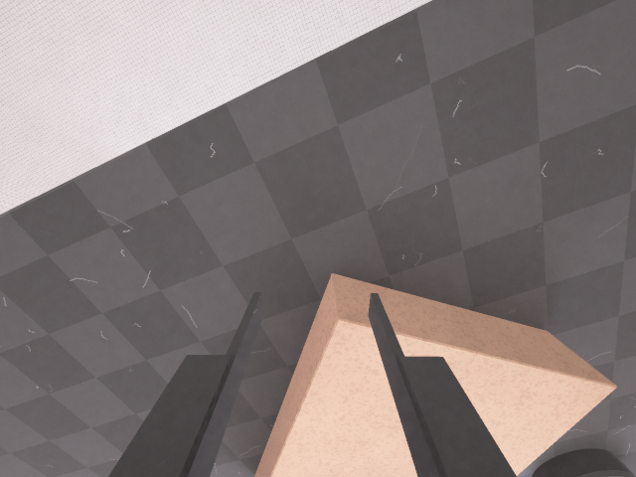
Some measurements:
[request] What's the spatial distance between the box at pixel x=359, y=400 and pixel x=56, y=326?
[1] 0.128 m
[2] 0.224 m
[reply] 2
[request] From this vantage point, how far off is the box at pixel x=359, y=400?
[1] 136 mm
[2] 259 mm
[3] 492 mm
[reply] 1
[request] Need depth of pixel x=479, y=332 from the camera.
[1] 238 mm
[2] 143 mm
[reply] 2
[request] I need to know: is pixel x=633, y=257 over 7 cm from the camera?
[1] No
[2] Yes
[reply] 2
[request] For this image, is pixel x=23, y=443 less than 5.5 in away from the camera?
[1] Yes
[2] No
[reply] 2
